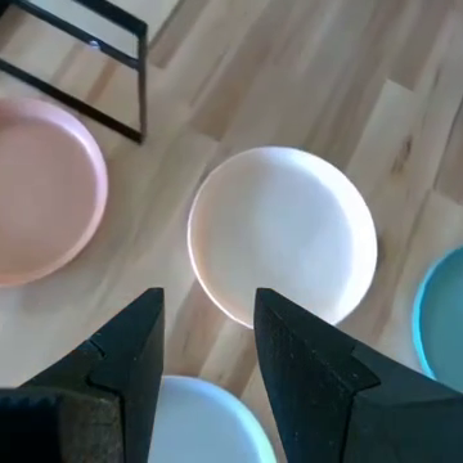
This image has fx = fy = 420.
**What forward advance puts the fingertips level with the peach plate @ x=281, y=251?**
0.292 m.

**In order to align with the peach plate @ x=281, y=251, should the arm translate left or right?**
Right.

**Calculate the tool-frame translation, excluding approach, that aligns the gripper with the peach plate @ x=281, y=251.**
0.092 m right / 0.103 m down.

